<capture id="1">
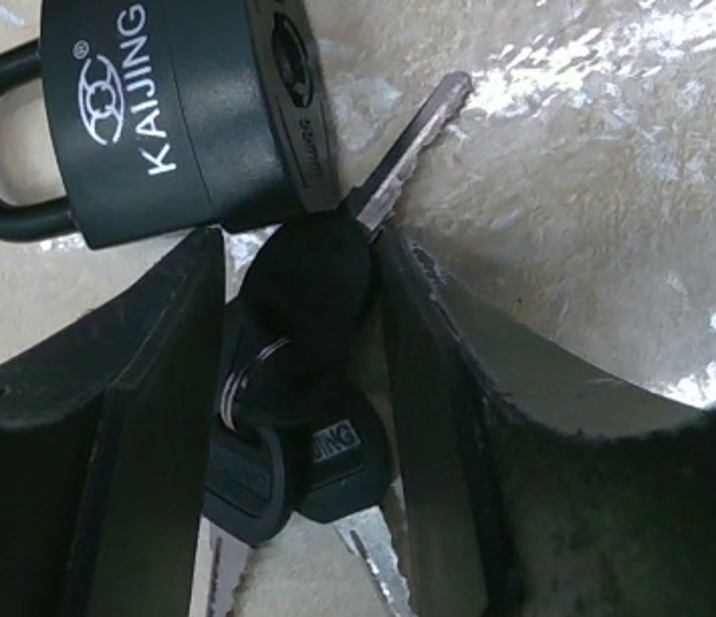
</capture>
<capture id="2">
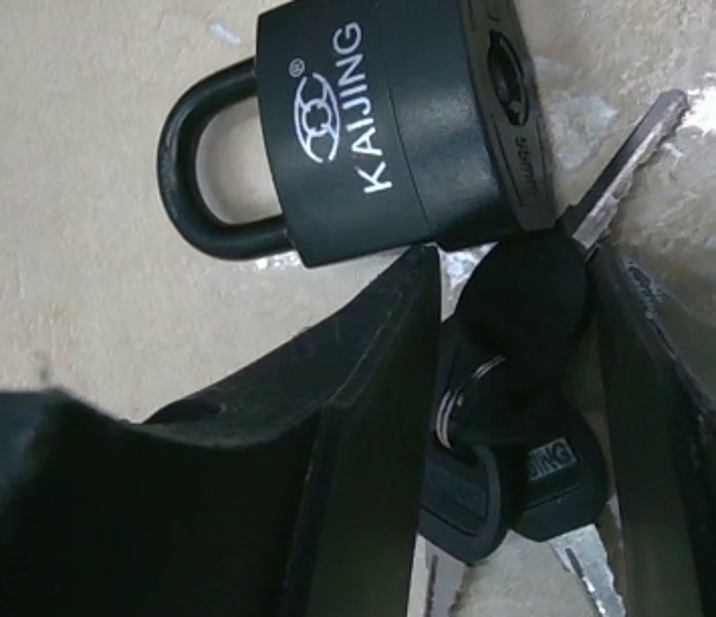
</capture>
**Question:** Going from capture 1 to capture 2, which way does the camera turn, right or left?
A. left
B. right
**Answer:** A

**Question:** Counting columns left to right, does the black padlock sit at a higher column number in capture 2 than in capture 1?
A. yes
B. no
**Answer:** A

